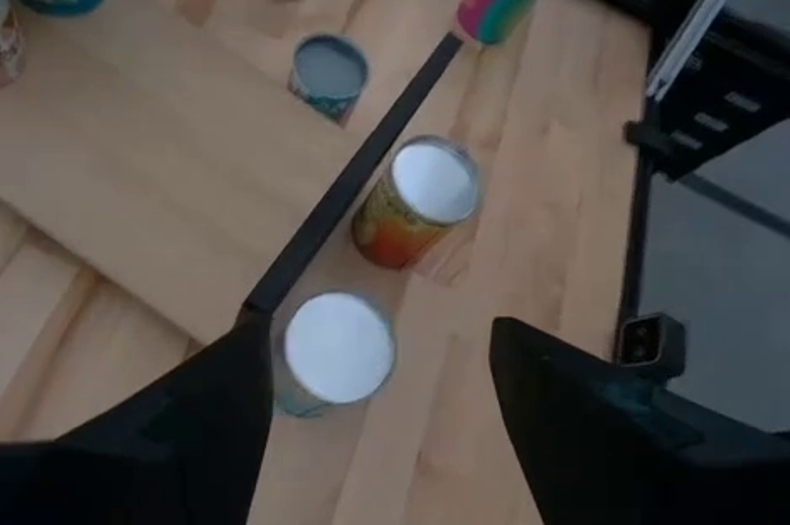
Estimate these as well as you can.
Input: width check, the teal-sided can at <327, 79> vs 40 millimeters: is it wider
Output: Yep
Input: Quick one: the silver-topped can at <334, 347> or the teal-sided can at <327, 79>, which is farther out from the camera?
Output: teal-sided can
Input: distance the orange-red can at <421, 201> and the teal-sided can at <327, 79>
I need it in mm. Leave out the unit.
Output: 143
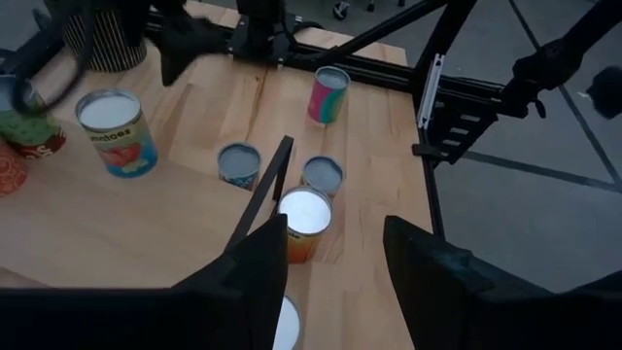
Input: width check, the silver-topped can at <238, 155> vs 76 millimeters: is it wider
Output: Nope
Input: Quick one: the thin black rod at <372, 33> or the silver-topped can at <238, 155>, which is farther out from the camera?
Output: thin black rod
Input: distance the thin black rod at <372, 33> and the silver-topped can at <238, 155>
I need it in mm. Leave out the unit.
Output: 382
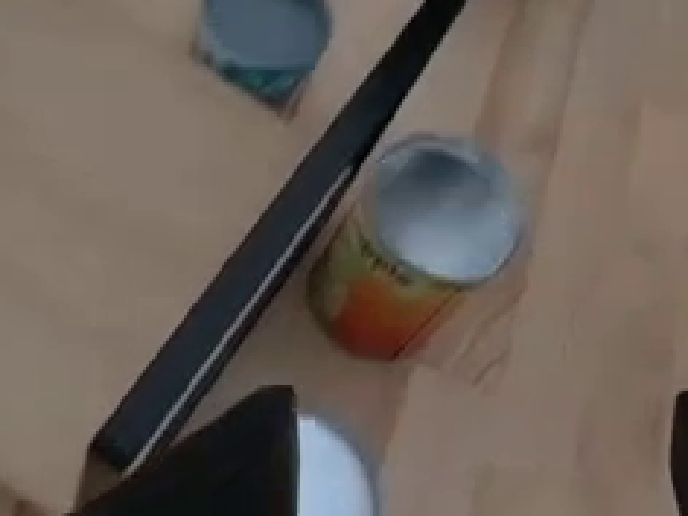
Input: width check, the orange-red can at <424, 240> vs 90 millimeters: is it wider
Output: Nope
